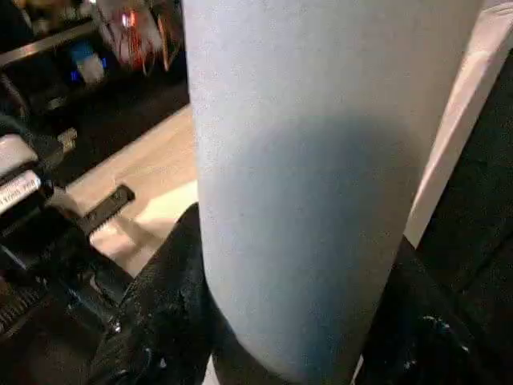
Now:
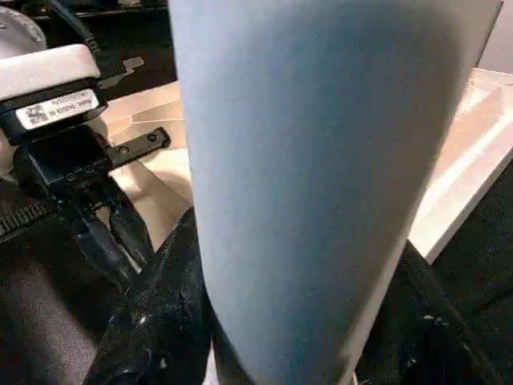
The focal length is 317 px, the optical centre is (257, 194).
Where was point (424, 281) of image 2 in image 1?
on the gripper
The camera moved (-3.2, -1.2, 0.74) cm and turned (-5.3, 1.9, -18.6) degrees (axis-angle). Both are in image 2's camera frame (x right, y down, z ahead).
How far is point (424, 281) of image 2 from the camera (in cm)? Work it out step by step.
Same point in image 1: it moves with the camera, so can't triangulate
Estimated depth ≈ 6.8 cm
